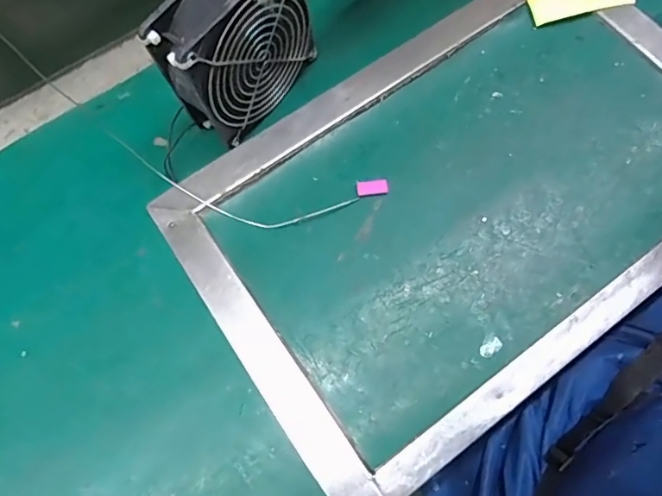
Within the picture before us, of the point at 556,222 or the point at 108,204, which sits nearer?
the point at 556,222

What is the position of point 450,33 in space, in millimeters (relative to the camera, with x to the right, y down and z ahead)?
(111, -198, 441)

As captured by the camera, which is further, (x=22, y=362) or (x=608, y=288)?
(x=22, y=362)

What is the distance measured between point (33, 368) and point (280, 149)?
0.823 ft

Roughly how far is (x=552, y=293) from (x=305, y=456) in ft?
0.709

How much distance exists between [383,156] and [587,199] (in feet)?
0.559

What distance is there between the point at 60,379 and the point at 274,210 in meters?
0.201

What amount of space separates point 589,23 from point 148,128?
407 mm

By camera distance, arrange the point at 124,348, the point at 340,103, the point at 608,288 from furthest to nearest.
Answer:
the point at 340,103, the point at 124,348, the point at 608,288

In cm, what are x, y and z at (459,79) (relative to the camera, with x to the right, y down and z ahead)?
(11.7, -15.2, 43.1)

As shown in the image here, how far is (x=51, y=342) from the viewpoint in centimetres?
39.8

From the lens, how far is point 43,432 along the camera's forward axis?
0.379 metres

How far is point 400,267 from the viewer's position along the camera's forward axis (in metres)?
0.381

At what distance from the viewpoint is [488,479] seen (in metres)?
0.412

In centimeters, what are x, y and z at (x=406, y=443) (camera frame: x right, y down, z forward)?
(5.4, 13.6, 33.8)

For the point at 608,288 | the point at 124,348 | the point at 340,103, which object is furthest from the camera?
the point at 340,103

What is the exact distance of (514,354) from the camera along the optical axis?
0.347 meters

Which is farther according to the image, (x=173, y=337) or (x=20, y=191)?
(x=20, y=191)

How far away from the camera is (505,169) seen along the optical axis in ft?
1.310

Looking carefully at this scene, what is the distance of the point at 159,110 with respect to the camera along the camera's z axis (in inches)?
17.70

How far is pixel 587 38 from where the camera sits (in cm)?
42.3

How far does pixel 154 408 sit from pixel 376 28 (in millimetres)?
381

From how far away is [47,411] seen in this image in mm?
384
